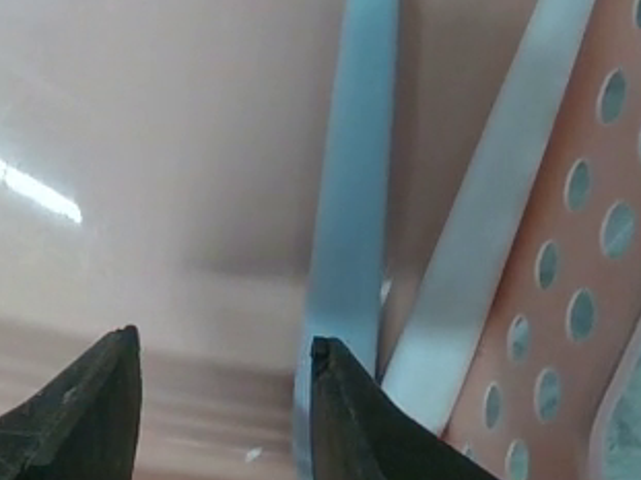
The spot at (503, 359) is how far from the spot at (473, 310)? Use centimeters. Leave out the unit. 1.2
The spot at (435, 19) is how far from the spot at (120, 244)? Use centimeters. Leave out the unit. 7.0
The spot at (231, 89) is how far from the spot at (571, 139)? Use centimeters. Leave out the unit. 5.7
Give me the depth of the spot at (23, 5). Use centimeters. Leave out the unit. 14.6
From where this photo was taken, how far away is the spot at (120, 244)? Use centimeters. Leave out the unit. 16.7
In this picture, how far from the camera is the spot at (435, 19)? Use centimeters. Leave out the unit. 15.0
